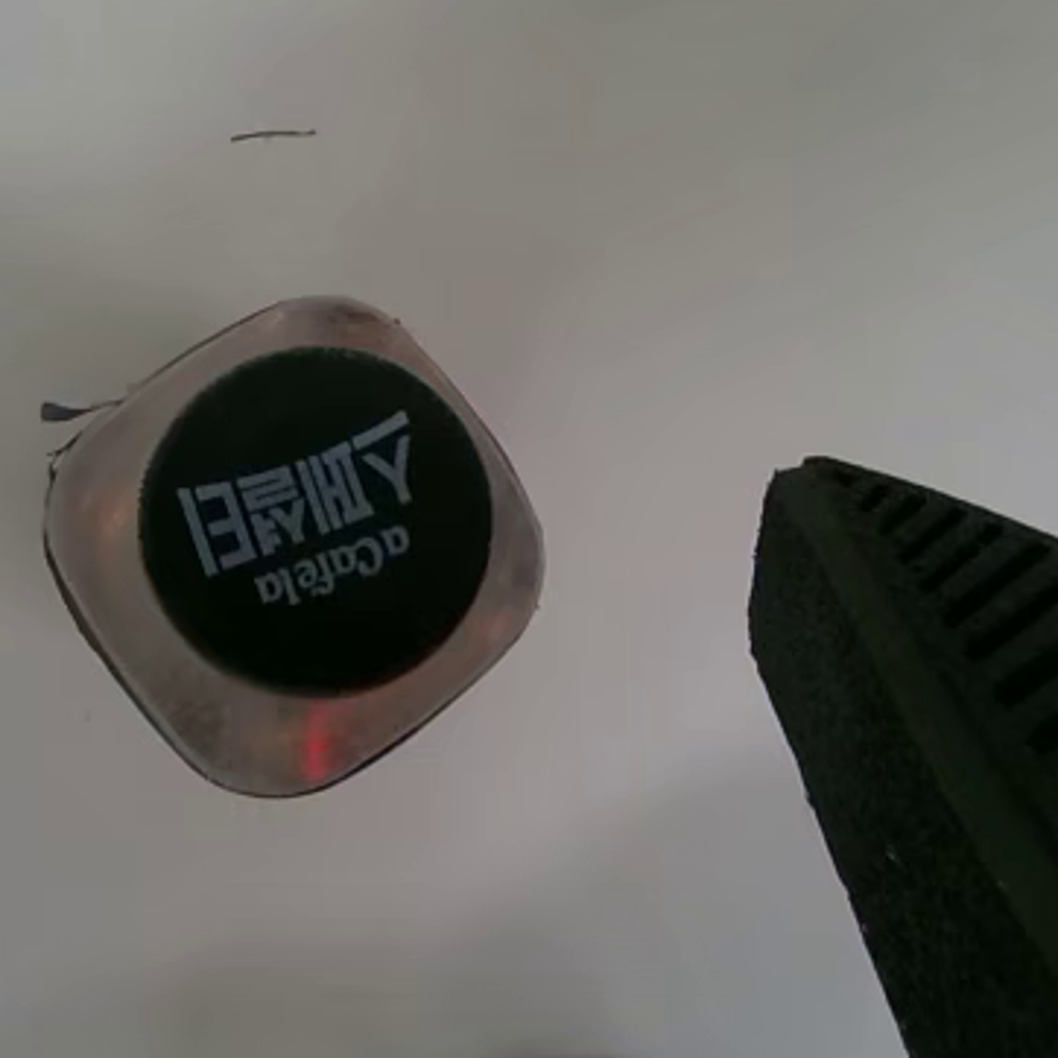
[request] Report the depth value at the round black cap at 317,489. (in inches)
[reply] about 5 inches
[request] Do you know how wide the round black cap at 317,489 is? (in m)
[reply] about 0.04 meters
